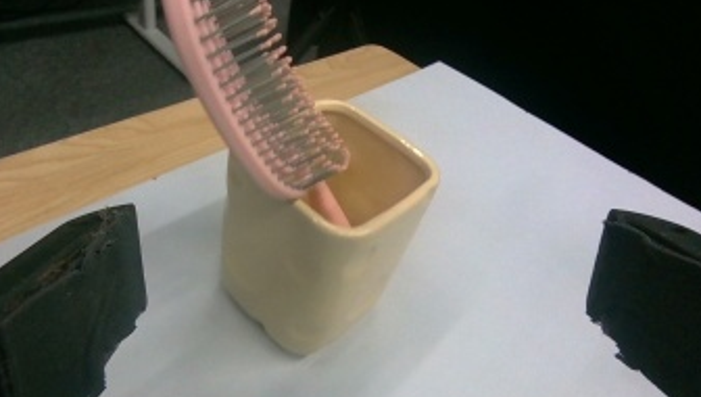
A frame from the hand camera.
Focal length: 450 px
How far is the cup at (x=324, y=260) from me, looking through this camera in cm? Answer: 19.1
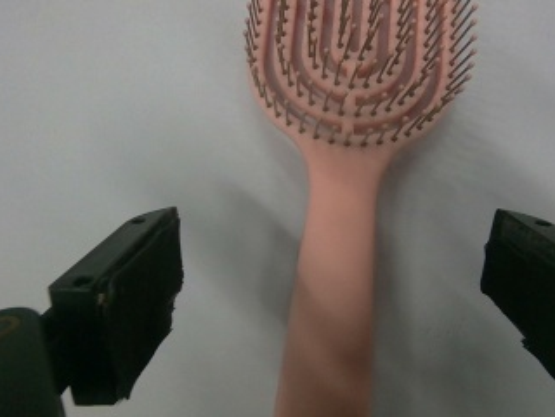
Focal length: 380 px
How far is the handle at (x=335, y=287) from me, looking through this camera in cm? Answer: 10.7
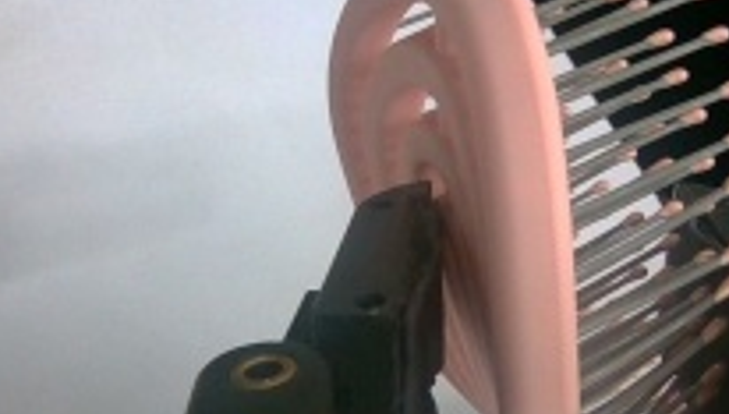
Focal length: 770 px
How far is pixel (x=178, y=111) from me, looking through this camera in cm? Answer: 28.1
